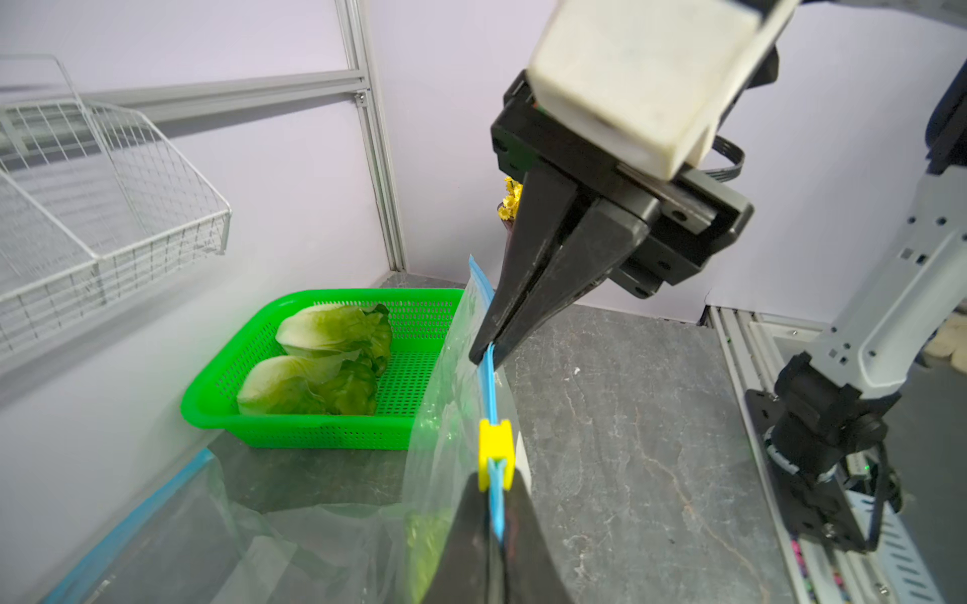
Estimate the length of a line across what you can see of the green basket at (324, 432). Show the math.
True span ~ 25.1 cm
Edges: (321, 289), (321, 448)
Apparent span = 448 - 289 = 159 px
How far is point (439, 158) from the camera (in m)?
0.720
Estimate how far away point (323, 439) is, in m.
0.429
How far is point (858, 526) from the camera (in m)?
0.367
